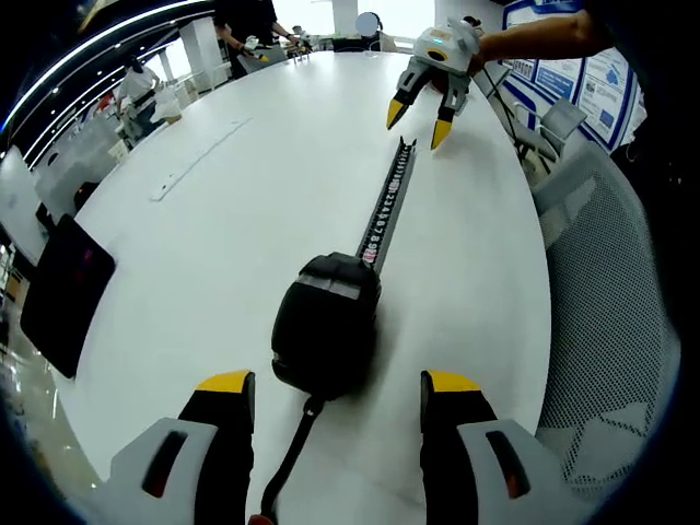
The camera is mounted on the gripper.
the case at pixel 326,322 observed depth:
10.3 cm
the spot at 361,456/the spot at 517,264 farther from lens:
the spot at 517,264
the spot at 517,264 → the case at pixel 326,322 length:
23.4 cm
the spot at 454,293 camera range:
20.1 cm
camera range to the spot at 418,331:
18.6 cm
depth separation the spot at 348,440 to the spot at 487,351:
2.7 cm
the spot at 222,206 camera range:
27.5 cm
